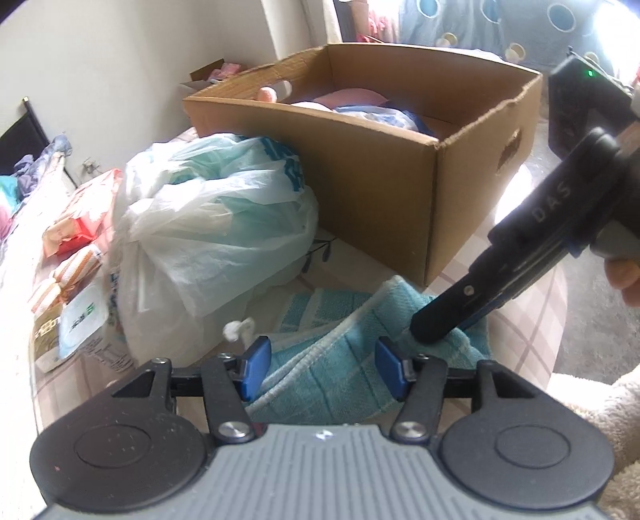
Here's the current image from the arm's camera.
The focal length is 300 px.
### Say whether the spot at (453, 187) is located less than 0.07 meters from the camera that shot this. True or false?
False

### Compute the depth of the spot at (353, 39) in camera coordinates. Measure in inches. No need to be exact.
The camera sees the spot at (353, 39) at a depth of 63 inches.

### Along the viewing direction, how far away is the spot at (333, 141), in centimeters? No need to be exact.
The depth of the spot at (333, 141) is 18 centimeters.

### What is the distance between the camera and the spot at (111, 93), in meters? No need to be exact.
The estimated depth of the spot at (111, 93) from the camera is 1.20 meters.

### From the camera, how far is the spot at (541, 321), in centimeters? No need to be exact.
The estimated depth of the spot at (541, 321) from the camera is 19 centimeters.

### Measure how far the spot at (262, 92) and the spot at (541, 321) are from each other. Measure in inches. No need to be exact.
As the crow flies, the spot at (262, 92) to the spot at (541, 321) is 13 inches.

